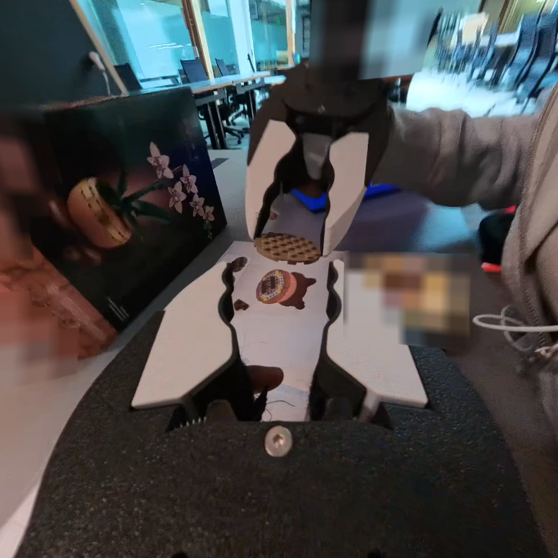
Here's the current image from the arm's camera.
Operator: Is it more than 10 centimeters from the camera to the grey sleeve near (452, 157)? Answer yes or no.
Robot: Yes
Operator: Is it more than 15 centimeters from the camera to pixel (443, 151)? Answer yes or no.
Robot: Yes
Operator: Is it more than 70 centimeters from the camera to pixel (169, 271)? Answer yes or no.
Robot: No
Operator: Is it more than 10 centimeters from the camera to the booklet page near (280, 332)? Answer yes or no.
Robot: Yes
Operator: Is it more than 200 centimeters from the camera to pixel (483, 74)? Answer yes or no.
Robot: Yes
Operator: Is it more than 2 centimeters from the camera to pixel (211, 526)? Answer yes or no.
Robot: Yes
